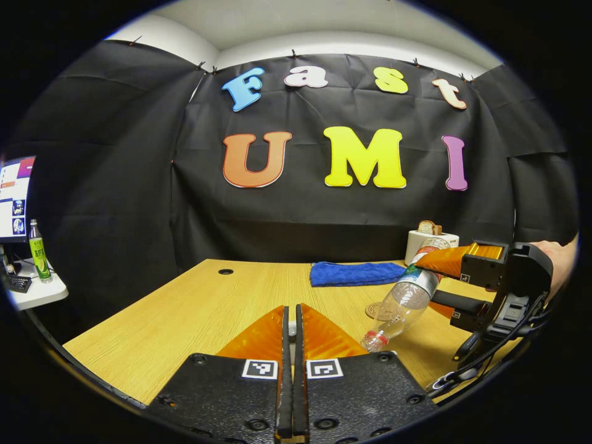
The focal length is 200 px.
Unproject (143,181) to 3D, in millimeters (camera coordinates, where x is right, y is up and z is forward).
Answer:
(-574, 176, 556)

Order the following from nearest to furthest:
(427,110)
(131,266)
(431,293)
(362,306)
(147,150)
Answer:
(431,293), (362,306), (131,266), (147,150), (427,110)

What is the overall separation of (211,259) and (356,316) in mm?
547

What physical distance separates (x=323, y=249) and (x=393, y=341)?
18.37 inches

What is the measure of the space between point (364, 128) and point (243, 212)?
0.60 metres

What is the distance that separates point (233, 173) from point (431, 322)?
2.639 feet

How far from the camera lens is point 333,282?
488 mm

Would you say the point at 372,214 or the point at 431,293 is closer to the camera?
the point at 431,293

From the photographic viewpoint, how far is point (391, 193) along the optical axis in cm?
65.4

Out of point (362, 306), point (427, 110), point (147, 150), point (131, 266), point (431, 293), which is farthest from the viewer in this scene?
point (427, 110)

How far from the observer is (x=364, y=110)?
0.65 metres

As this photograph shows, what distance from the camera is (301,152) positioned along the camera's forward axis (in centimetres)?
69.3

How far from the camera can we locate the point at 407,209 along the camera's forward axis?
0.65 metres

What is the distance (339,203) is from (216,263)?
0.49 meters

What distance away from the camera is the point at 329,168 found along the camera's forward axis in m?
0.68

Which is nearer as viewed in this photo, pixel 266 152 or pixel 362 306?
pixel 362 306

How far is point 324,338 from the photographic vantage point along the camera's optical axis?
0.09 metres

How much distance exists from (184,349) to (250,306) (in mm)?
184

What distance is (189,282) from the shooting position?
1.451 ft

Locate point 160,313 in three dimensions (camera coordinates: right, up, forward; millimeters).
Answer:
(-264, -202, 270)

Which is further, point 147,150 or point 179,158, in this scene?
point 179,158

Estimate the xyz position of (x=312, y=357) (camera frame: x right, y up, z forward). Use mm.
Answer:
(8, -76, 73)

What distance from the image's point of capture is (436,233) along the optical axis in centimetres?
52.8
